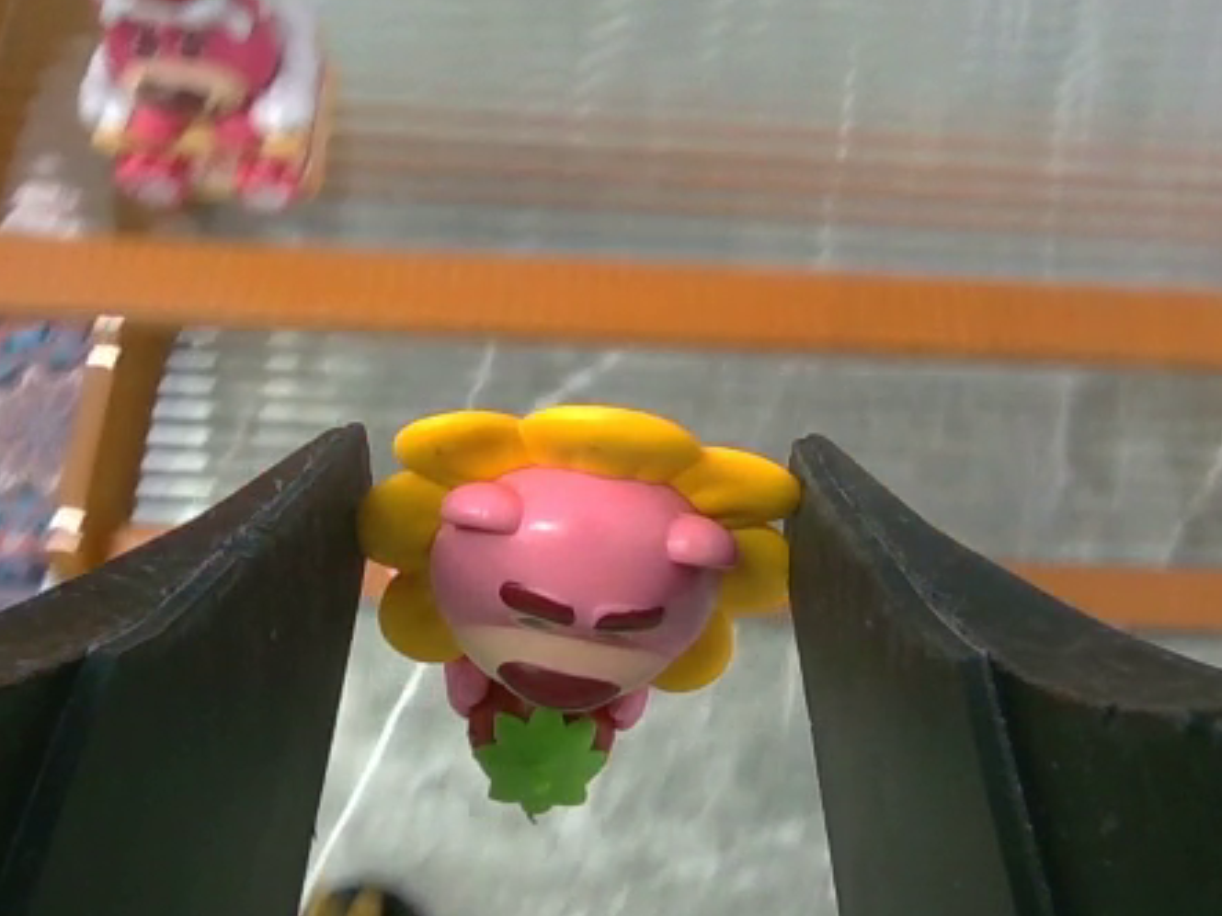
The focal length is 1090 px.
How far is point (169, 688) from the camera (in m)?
0.085
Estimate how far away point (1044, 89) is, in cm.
48.8
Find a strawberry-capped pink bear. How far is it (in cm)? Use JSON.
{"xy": [208, 75], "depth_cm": 23.5}
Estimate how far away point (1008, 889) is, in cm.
6.4
